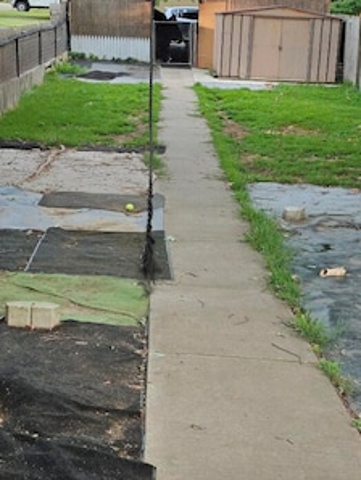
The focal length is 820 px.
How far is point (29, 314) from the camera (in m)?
5.45
